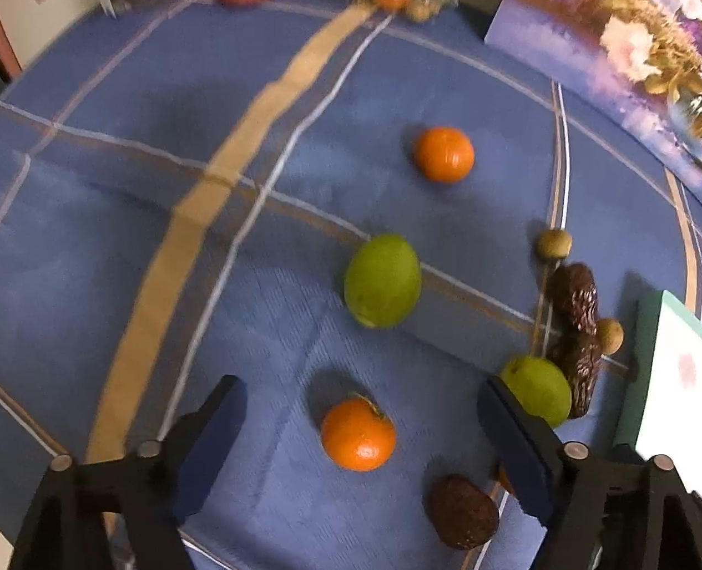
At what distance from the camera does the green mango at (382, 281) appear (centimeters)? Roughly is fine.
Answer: 16
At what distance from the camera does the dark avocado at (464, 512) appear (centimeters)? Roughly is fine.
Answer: 14
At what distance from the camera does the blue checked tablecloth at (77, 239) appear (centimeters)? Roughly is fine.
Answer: 17
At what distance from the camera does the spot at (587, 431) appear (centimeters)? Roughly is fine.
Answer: 18
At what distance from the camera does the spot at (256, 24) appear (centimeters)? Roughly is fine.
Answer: 25
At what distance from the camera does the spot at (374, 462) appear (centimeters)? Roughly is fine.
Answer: 14
